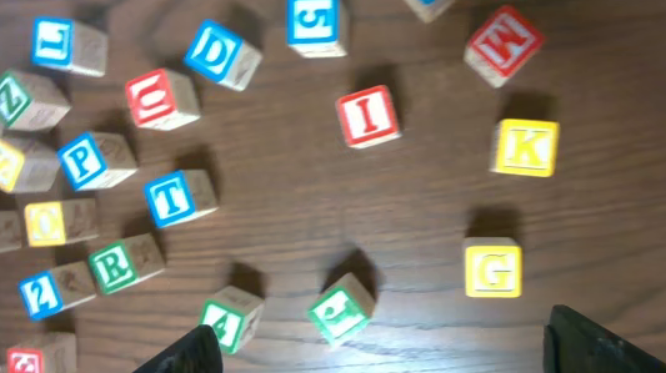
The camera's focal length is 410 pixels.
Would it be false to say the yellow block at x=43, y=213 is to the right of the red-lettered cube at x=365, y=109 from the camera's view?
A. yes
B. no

A

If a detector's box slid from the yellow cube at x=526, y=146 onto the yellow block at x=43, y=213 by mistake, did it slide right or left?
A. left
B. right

A

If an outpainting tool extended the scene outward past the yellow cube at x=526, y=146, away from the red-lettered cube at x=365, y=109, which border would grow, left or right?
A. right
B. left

A

